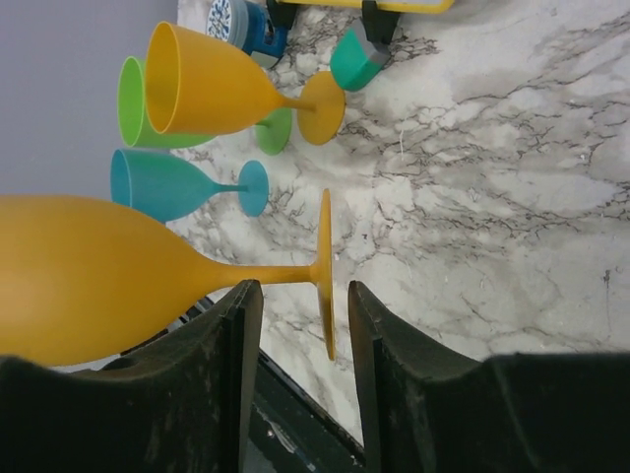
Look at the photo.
Suppose two grippers wait at opposite side edges of the image. Which one, right or left, has the longer reach to the green cup?
=> right
Which appears later when sweeping across the photo from left to right, the teal eraser or the green cup?
=> the teal eraser
